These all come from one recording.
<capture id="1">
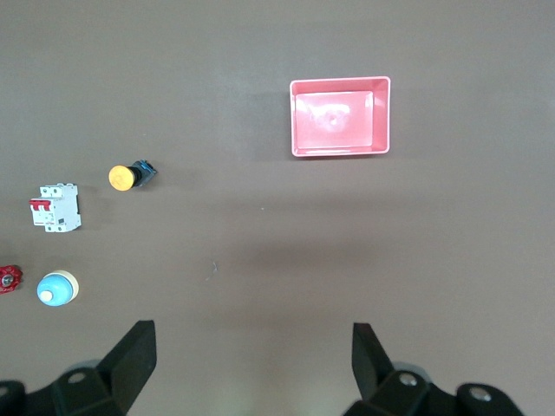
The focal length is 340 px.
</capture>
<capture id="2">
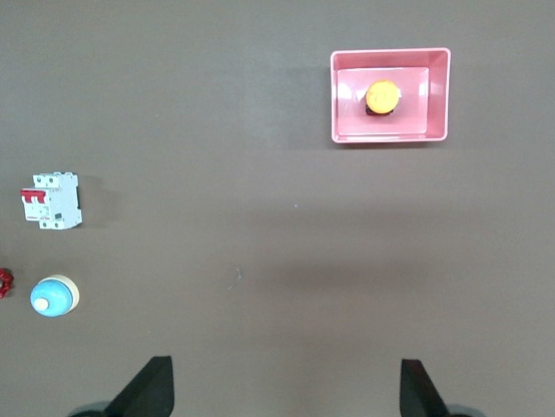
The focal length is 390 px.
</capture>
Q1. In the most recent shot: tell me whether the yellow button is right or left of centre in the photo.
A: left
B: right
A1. B

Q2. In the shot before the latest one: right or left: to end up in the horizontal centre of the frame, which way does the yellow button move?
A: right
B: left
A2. A

